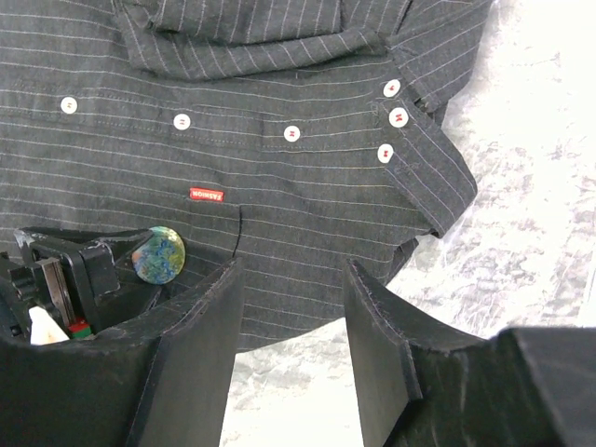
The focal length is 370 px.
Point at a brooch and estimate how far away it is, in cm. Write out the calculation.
Location: (160, 255)
Endpoints: (143, 280), (177, 233)
Apparent size = sqrt((177 - 143)^2 + (280 - 233)^2) = 58 px
Actual size ≈ 4.3 cm
Distance from the camera = focal length * actual size / apparent size = 370 * 4.3 / 58 = 27.4 cm
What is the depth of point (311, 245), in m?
0.263
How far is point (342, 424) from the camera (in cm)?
29.4
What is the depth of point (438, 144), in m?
0.228
